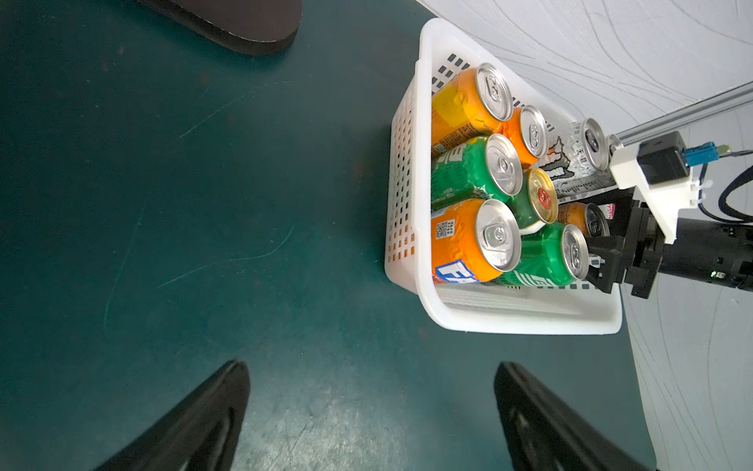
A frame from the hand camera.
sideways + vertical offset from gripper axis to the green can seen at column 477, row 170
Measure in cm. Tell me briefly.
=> Move 8.8 centimeters to the right and 2.8 centimeters up.
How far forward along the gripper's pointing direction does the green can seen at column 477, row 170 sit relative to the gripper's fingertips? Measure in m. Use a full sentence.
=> Counting only the direction the gripper points, the green can seen at column 477, row 170 is ahead of the jaw tips by 0.155 meters.
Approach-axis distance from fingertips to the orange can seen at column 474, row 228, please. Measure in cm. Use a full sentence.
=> In the gripper's forward direction, the gap from the tips to the orange can seen at column 474, row 228 measures 11.1 centimeters.
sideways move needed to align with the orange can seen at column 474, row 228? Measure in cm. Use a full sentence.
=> To line the gripper up with the orange can seen at column 474, row 228, it needs to move 7.5 centimeters to the right.
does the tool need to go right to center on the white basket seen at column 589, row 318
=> yes
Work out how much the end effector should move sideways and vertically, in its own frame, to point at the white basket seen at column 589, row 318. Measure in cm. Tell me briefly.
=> Move 25.9 centimeters to the right and 14.3 centimeters down.
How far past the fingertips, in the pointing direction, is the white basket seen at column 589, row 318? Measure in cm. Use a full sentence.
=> The remaining forward travel before the fingers are even with the white basket seen at column 589, row 318 is 17.2 centimeters.
